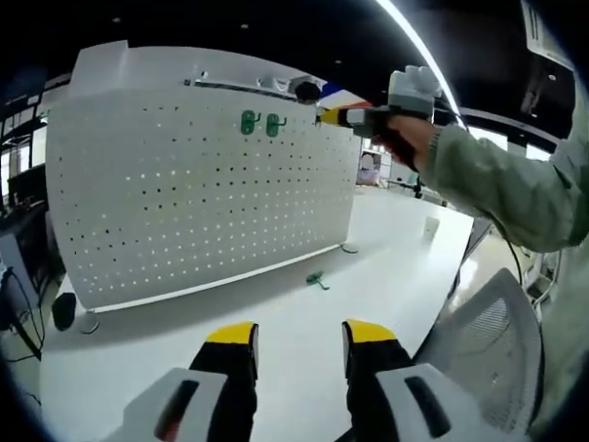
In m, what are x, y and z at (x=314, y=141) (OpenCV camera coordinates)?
(0.044, -0.176, 0.435)

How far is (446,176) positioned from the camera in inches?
7.03

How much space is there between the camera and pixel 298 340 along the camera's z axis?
28.1 cm

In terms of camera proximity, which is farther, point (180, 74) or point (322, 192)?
point (180, 74)

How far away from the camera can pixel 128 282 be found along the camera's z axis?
0.868 feet

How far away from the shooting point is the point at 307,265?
0.501m

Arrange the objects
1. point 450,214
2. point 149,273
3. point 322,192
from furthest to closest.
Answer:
point 450,214, point 322,192, point 149,273

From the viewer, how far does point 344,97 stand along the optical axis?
12.473ft

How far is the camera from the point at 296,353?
0.256m

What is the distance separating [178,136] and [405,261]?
2.093 ft

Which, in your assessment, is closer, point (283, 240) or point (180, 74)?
point (283, 240)

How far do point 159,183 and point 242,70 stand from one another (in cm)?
303.1

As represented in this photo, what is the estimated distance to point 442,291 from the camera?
1.324 feet

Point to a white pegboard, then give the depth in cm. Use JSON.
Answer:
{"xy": [177, 203], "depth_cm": 29.7}

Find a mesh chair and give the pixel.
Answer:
(490,349)

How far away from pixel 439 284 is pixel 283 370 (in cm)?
45.2

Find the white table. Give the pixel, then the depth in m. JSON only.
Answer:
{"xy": [373, 242], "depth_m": 0.671}

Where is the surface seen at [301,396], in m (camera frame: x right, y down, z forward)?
(0.008, 0.216, 0.187)

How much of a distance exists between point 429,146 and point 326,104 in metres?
4.082

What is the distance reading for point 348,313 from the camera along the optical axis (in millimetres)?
344
